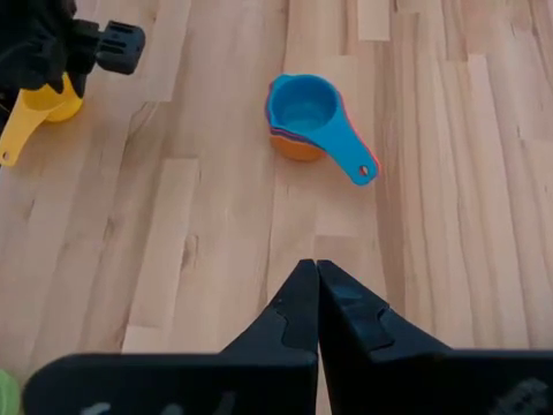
Find the real distance, not the image one, between the surface at column 46, row 334 and the surface at column 531, row 266. (in mm)
497 millimetres
Find the real distance, not the image one, between the surface at column 119, row 34 and the surface at column 227, row 297. (in mm)
284 millimetres
Find the real distance, not the image one, between the surface at column 10, row 176 and the surface at column 55, row 74. (in mm)
178 millimetres
How far is the surface at column 46, row 334 from me, looking through this camera, in mm?
It's roughly 378 millimetres from the lens.
State how much farther from the camera the surface at column 227, row 297 is than the surface at column 345, row 280. (in mm)
290 millimetres farther.
Please tell me the depth of the surface at column 119, row 34 as seen from the camera. (in mm)
Close to 370 millimetres.
